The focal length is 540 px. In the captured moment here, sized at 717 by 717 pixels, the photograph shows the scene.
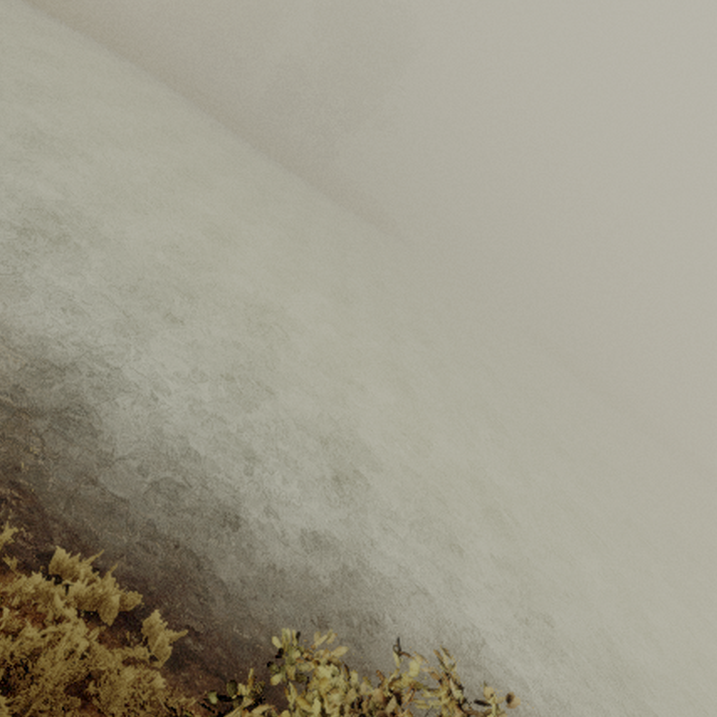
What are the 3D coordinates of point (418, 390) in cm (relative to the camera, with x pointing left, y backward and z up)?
(-200, -1811, -115)

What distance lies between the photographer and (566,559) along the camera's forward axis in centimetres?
1403

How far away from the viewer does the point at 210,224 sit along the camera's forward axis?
18001mm

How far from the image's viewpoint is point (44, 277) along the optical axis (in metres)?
8.99

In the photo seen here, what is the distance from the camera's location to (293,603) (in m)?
6.36

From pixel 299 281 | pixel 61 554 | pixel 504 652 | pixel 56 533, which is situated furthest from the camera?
pixel 299 281

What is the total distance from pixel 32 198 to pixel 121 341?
4645mm

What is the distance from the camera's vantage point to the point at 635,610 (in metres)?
14.3

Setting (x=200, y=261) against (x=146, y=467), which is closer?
(x=146, y=467)

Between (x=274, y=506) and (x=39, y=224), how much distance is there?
735 centimetres

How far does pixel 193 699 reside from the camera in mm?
4270

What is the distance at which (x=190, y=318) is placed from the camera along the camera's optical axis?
1136cm

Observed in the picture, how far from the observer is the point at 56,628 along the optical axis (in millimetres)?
3947

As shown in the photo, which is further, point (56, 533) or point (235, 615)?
point (235, 615)

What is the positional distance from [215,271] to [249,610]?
10642mm

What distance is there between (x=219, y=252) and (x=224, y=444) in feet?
30.5

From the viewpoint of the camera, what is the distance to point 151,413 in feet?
25.5

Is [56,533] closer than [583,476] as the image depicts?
Yes

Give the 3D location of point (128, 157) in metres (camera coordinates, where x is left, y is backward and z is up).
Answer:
(7.58, -18.15, 6.51)

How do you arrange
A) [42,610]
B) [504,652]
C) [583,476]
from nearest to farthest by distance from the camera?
1. [42,610]
2. [504,652]
3. [583,476]
